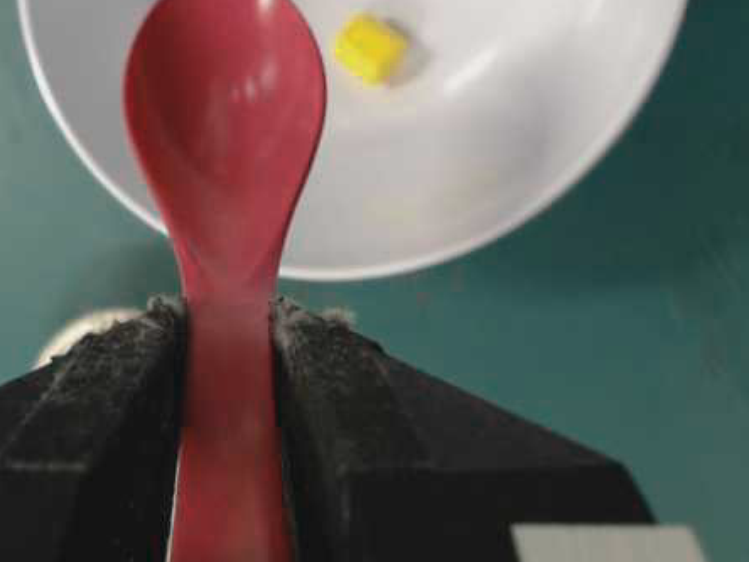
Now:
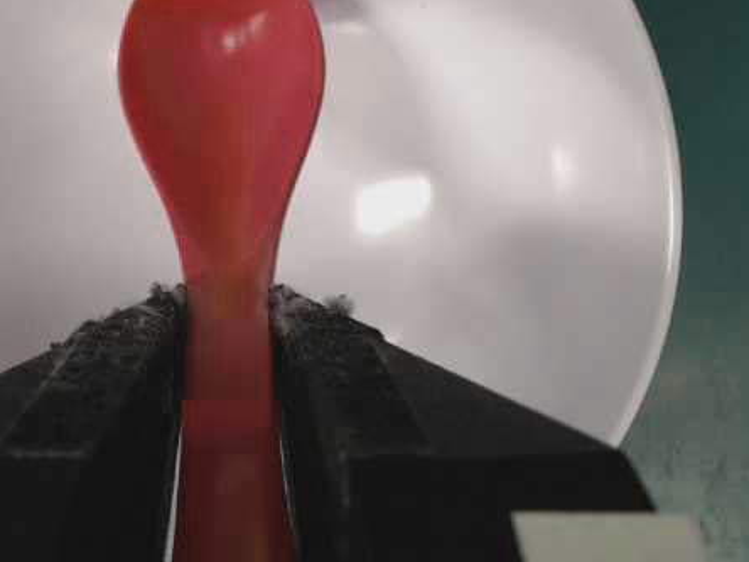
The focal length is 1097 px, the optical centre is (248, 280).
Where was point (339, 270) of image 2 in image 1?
out of view
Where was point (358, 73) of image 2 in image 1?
out of view
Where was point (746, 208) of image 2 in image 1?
out of view
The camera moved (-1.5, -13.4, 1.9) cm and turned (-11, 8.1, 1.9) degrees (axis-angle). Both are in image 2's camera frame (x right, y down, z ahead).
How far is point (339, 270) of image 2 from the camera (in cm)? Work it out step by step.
Same point in image 1: out of view, so can't triangulate
Estimated depth ~ 25.7 cm
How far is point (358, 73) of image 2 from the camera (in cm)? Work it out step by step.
Same point in image 1: out of view, so can't triangulate
Estimated depth ~ 23.8 cm
